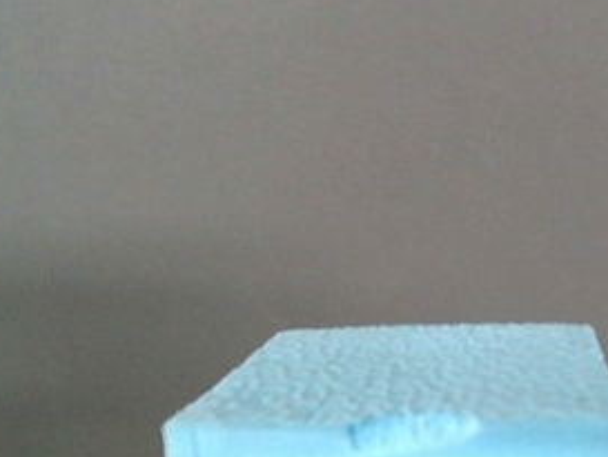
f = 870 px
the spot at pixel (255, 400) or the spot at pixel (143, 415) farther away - the spot at pixel (143, 415)
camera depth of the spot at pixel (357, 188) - 44.6 cm
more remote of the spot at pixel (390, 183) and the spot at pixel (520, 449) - the spot at pixel (390, 183)
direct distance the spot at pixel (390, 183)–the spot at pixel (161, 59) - 13.3 cm
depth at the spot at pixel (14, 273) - 50.7 cm
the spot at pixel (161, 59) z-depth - 46.0 cm
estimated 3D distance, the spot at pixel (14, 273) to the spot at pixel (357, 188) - 19.7 cm
